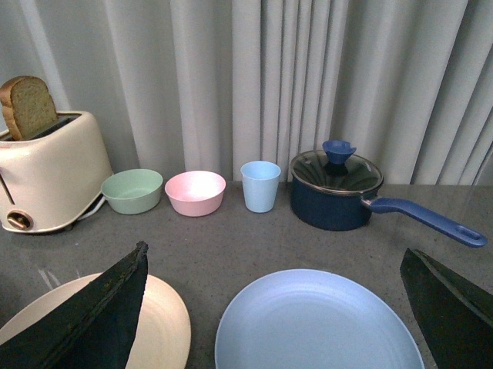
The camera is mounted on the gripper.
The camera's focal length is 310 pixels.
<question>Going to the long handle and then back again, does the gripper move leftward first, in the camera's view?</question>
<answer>No.</answer>
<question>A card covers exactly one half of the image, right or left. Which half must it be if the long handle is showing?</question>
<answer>Left.</answer>
